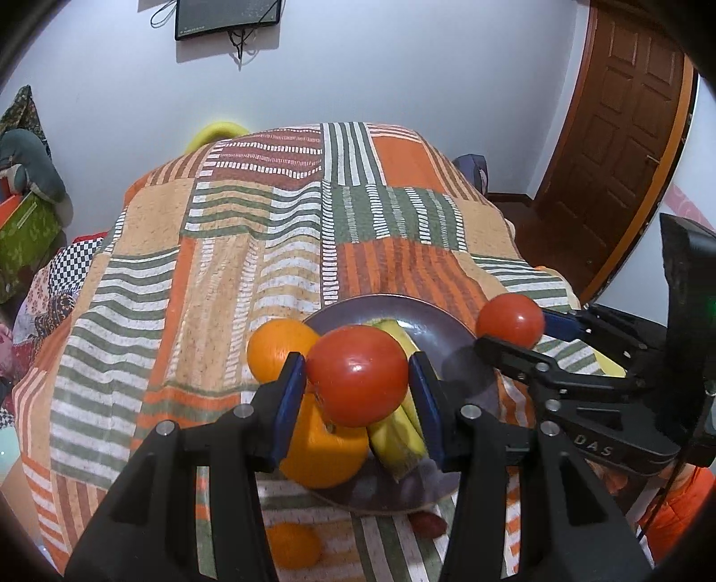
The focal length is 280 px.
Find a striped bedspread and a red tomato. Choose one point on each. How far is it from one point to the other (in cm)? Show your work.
Striped bedspread: at (247, 231), depth ≈ 31.4 cm
Red tomato: at (356, 366), depth ≈ 10.8 cm
Gap across the image ≈ 17.0 cm
Depth gap = 31.4 - 10.8 = 20.6 cm
Total distance = √(gap across the image² + depth gap²) = √(17.0² + 20.6²) = 26.7 cm
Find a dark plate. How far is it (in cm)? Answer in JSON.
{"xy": [436, 332], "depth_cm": 24.7}
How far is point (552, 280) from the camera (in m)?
0.334
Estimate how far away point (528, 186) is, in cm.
181.0
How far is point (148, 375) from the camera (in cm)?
19.5
